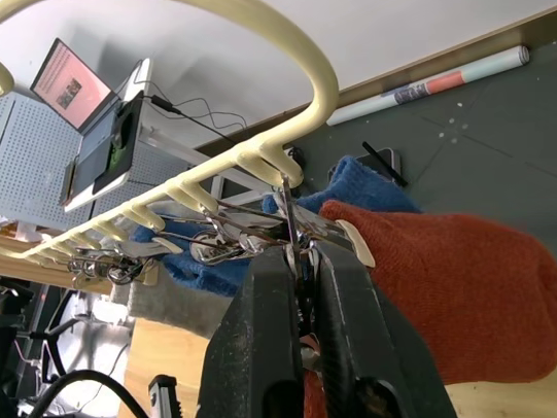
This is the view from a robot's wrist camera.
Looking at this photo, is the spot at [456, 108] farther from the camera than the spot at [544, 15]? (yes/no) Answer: Yes
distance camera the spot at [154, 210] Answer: ~144 mm
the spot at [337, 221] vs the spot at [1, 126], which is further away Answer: The spot at [1, 126]
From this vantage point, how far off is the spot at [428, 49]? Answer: ~1034 mm
